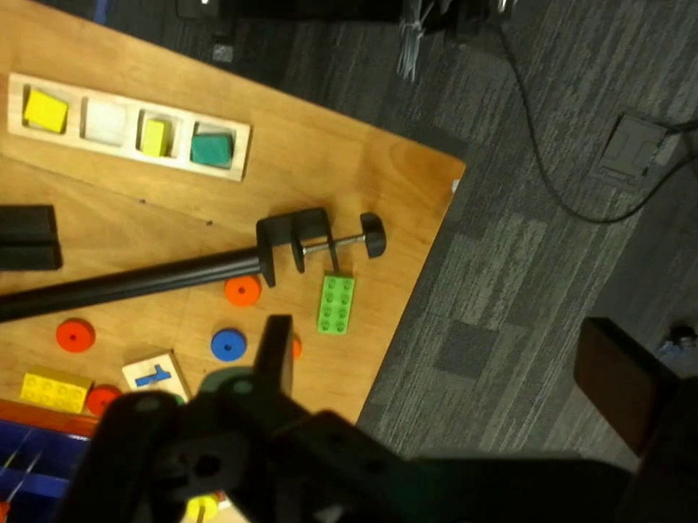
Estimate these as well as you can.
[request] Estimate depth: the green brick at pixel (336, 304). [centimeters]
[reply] I'd say 56.4 cm.
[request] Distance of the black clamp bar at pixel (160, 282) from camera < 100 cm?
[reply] Yep.
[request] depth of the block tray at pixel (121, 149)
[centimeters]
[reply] The camera is 49.3 cm from the block tray at pixel (121, 149).
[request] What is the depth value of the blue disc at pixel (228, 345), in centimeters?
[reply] I'd estimate 57.9 cm.
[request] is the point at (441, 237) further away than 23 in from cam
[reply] Yep.
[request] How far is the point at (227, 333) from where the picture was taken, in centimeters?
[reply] I'd estimate 57.6 cm.
